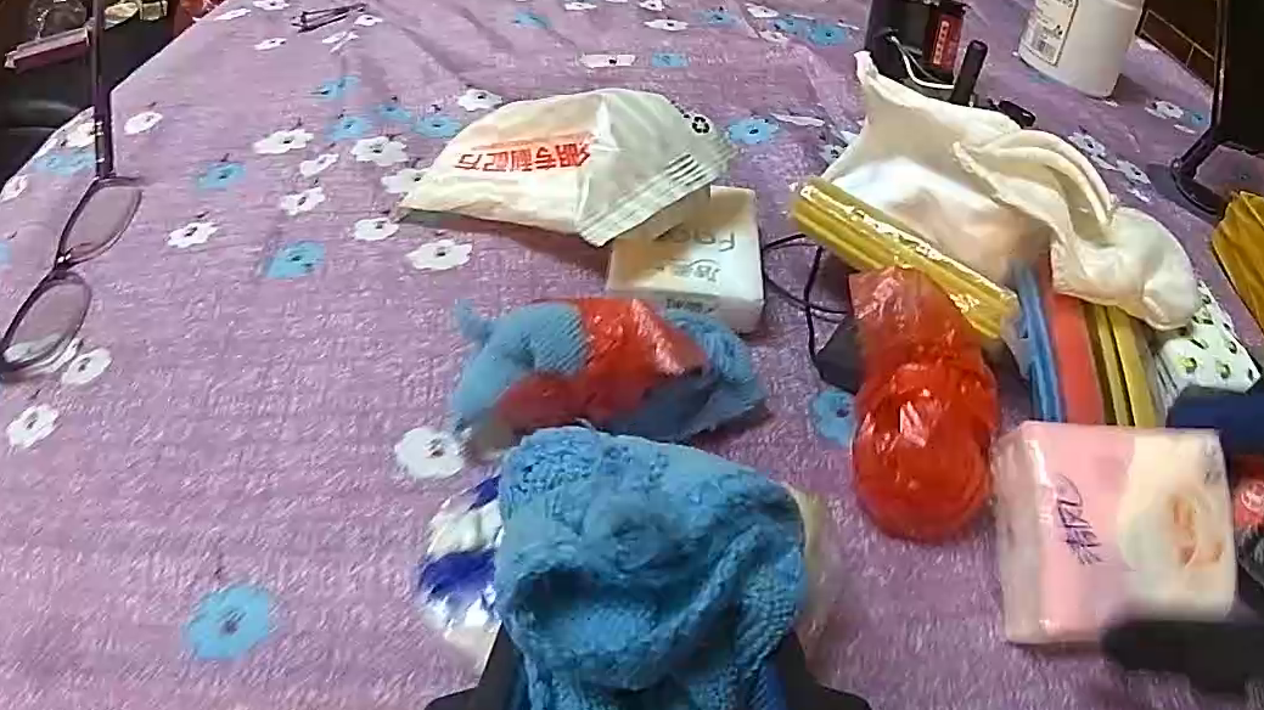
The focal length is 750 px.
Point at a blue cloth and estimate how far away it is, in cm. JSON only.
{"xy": [652, 564], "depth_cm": 9.4}
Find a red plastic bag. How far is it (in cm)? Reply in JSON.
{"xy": [923, 416], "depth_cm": 17.4}
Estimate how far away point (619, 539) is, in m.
0.095
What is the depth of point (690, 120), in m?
0.226
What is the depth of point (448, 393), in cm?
21.0
